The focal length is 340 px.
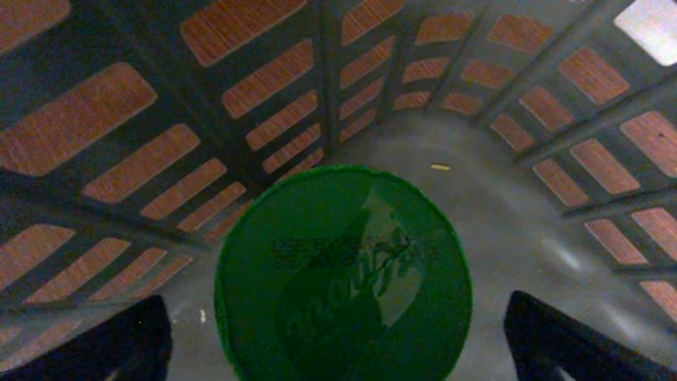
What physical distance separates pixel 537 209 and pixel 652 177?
0.185ft

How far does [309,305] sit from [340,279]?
11mm

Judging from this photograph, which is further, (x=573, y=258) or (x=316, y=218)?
(x=573, y=258)

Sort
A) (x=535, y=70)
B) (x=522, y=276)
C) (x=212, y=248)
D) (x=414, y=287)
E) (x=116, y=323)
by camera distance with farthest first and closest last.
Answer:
(x=522, y=276) → (x=212, y=248) → (x=535, y=70) → (x=414, y=287) → (x=116, y=323)

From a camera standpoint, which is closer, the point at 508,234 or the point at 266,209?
the point at 266,209

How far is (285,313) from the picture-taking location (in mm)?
92

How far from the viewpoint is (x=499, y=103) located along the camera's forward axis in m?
0.16

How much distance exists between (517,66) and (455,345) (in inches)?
4.31

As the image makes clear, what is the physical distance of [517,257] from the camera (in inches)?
6.96

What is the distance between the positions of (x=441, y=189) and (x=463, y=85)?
2.12 inches

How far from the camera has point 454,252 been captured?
99mm

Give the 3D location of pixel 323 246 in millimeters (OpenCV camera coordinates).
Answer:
(-5, 15, 97)

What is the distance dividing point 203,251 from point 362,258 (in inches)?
3.43

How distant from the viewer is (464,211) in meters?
0.18

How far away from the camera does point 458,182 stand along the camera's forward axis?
183 mm

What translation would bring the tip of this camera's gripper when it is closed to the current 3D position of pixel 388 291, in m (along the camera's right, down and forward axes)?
(0.015, -0.006, 0.000)

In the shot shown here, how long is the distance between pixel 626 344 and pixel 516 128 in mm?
122

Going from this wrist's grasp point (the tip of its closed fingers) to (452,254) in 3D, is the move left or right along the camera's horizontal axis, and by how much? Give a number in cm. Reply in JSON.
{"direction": "right", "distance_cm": 3.3}

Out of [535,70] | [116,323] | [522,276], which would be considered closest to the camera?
[116,323]

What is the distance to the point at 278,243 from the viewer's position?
9.6 cm

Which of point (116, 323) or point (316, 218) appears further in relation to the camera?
point (316, 218)

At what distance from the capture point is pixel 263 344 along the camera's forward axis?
0.09 meters

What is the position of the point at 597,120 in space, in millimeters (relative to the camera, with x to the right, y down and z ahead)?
(98, -27, 129)

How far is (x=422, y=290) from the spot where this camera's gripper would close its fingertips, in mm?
25

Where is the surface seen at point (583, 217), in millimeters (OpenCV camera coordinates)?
(118, 13, 165)

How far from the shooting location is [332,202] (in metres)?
0.10

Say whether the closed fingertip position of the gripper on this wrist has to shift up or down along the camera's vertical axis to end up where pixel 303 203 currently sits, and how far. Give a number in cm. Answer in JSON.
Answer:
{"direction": "up", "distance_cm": 3.0}
